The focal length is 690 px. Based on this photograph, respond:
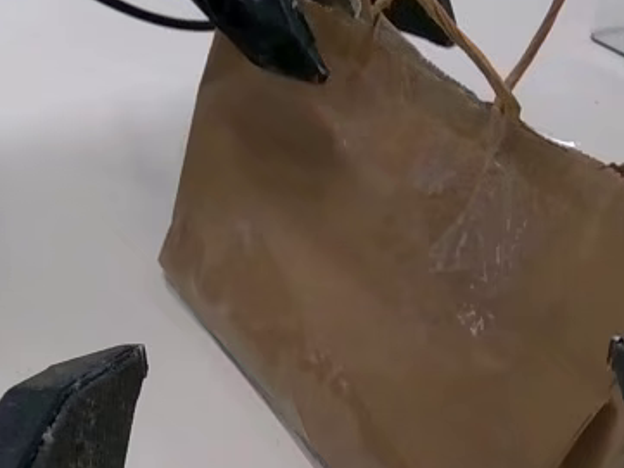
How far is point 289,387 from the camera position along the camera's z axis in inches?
9.56

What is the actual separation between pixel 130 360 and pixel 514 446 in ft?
0.375

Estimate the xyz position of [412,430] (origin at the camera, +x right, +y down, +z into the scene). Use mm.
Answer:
(30, 59, 198)

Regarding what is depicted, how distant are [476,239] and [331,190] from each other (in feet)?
0.197

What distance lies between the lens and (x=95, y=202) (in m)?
0.355

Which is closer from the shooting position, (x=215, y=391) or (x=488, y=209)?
(x=488, y=209)

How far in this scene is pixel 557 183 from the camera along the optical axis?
170mm

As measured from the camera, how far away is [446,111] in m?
0.199

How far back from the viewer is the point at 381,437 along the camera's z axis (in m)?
0.207

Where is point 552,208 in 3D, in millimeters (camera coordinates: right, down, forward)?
(60, -6, 171)

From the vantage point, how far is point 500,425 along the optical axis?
0.175 m

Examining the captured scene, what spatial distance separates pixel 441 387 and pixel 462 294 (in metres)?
0.028

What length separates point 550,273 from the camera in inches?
6.67

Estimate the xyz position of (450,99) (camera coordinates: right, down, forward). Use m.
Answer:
(0.039, -0.038, 0.199)

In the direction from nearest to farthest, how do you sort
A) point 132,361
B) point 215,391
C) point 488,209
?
point 132,361 → point 488,209 → point 215,391

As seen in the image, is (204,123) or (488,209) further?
(204,123)

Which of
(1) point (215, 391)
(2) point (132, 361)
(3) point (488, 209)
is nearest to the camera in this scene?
(2) point (132, 361)

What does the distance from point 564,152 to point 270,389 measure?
0.456 ft

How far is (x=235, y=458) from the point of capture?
236 millimetres

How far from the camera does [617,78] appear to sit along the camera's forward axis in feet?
1.760

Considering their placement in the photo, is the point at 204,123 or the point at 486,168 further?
the point at 204,123

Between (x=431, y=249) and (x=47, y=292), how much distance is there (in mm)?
183

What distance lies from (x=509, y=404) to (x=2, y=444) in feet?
0.449
